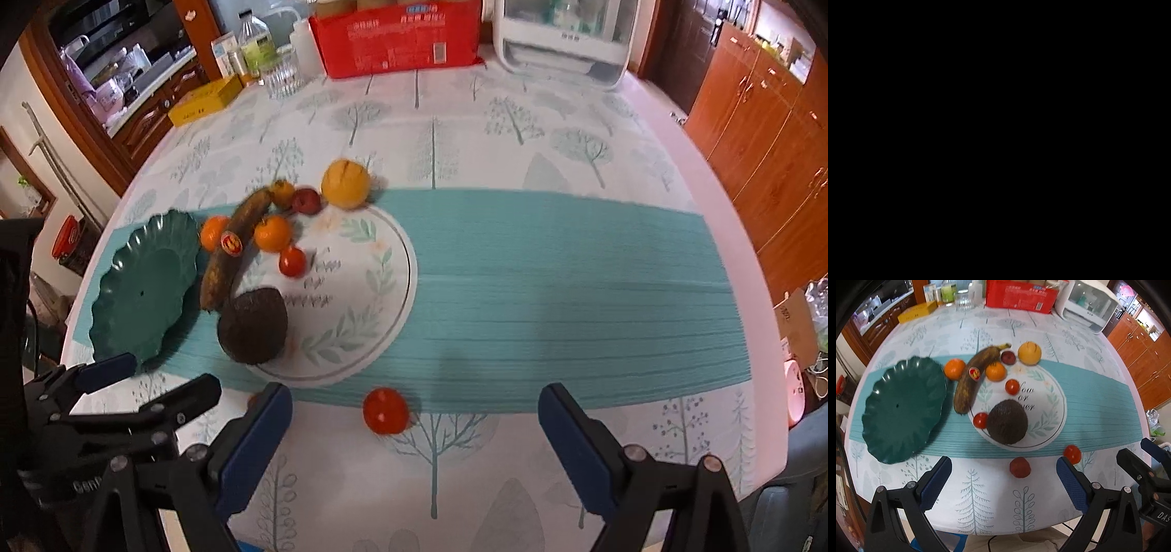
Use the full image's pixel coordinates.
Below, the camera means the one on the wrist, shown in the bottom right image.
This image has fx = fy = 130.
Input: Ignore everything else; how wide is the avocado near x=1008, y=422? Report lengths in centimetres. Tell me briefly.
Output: Probably around 5.9 centimetres.
